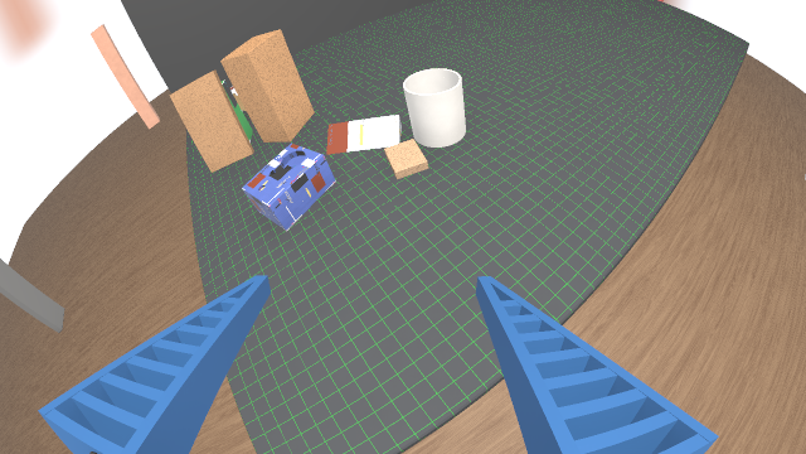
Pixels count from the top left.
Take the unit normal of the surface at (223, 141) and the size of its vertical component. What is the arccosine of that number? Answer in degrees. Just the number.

80

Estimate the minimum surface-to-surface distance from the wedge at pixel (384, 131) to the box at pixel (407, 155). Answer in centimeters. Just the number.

1.2

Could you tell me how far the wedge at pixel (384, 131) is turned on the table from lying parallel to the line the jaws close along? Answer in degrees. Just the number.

5

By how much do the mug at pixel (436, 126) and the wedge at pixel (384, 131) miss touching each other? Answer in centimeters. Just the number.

1.9

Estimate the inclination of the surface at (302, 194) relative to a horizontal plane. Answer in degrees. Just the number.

90

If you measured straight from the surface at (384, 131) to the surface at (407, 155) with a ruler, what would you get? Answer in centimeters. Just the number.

7.6

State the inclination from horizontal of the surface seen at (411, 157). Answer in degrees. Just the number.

0

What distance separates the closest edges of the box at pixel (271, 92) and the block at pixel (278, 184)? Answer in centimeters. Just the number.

9.1

